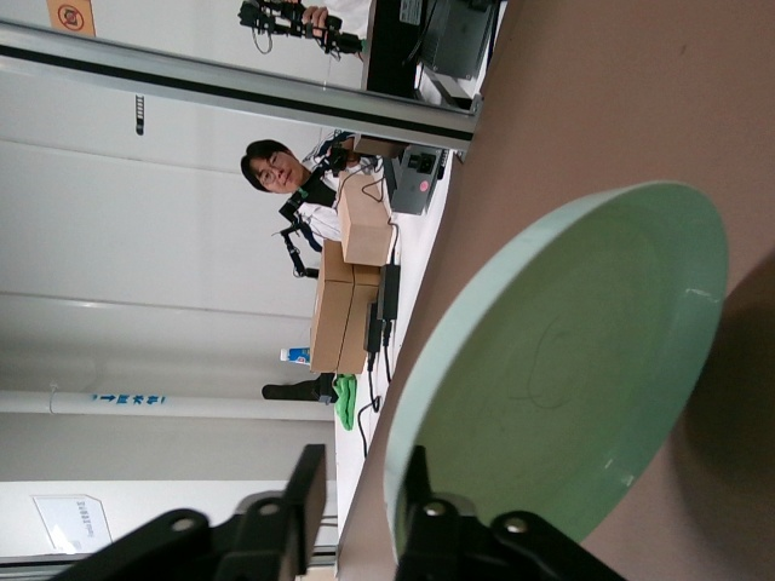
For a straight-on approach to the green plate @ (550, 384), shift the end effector 77 mm to the right and 22 mm up.
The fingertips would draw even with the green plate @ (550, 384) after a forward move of 33 mm.
